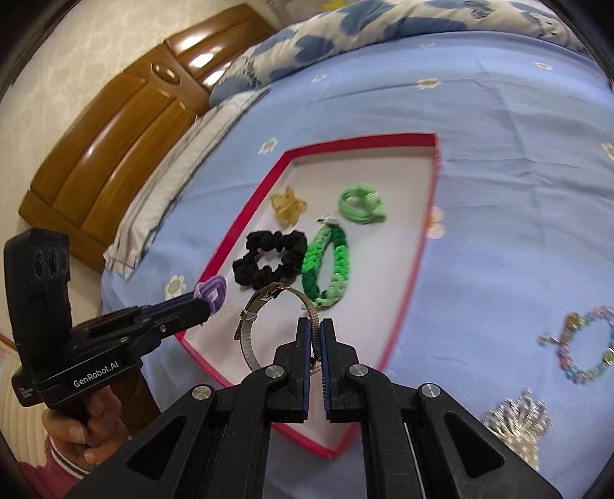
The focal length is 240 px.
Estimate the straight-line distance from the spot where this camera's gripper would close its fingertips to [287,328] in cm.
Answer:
6.9

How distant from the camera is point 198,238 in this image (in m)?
0.359

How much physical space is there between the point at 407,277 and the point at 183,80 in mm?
1247

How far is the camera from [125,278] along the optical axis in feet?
1.547

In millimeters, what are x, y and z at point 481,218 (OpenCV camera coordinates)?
(139, -38, 155)

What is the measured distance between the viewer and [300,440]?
112mm

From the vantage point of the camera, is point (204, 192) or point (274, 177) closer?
point (274, 177)

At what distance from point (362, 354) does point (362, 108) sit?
36.1 centimetres

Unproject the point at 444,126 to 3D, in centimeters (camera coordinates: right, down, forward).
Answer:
(16.2, -16.8, 22.0)

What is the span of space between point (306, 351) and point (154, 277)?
40.9cm

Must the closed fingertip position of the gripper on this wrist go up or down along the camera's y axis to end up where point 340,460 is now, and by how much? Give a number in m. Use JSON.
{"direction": "down", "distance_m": 0.095}

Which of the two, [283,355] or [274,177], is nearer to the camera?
[283,355]

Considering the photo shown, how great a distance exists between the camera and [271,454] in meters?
0.137

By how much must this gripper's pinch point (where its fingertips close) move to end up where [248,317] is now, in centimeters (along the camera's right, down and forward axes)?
(-4.2, -0.2, 1.6)

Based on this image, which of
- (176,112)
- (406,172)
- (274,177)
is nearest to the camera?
(406,172)

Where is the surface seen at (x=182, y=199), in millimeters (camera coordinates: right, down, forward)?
(-324, -161, 517)

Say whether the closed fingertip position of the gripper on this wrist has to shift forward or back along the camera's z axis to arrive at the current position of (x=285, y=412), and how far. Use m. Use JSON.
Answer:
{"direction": "back", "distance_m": 0.063}

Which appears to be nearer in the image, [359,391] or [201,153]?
[359,391]

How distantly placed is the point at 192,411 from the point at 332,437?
0.114 metres

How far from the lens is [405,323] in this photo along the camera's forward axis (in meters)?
0.151

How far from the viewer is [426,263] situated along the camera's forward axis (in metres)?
0.164

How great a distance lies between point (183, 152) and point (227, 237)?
0.502 meters

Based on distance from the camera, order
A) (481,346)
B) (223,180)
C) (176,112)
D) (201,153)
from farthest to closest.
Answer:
(176,112), (201,153), (223,180), (481,346)

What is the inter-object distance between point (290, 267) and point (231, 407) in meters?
0.152

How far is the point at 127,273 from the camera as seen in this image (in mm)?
471

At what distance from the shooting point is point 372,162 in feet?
0.813

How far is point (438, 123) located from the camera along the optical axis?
0.227m
